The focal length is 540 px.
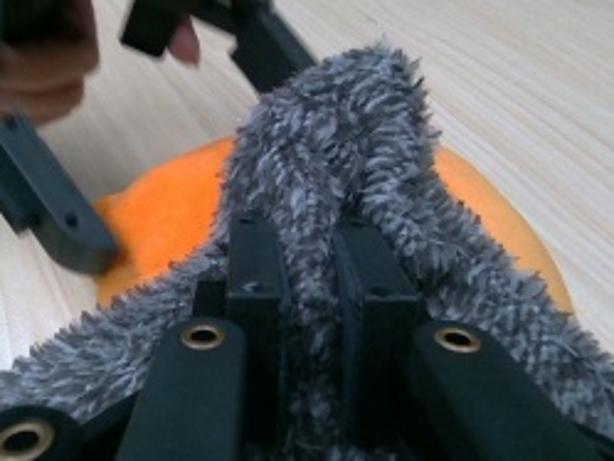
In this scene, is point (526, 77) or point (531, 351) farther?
point (526, 77)

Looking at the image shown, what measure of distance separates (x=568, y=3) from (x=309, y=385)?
42.6 cm

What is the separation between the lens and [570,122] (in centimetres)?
32.0

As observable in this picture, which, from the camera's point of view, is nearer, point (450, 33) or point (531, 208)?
point (531, 208)

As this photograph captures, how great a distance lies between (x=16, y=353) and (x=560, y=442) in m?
0.21

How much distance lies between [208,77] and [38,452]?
313 mm

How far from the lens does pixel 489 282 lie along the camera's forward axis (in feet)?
0.32

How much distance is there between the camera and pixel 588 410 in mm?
87

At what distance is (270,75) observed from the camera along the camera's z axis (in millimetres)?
176

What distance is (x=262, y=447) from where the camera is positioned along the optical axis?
3.10 inches

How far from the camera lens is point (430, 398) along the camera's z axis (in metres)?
0.06

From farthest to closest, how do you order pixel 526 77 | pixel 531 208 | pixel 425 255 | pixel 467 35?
1. pixel 467 35
2. pixel 526 77
3. pixel 531 208
4. pixel 425 255

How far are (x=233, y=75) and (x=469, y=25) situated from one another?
17.4 centimetres

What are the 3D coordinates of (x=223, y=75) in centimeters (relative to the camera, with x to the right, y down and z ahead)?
(-5.5, -10.1, 34.0)

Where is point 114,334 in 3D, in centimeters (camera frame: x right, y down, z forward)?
(-3.2, 1.7, 8.7)

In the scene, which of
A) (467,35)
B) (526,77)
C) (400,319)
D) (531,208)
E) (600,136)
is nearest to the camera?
(400,319)

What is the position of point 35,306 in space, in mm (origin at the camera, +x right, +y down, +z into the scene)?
(-118, 34, 223)

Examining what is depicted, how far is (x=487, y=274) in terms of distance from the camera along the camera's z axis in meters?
0.10

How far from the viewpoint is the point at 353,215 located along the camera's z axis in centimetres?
9.6

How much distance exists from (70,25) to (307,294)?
144 millimetres

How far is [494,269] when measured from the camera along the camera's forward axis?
99mm

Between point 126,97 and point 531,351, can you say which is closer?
point 531,351
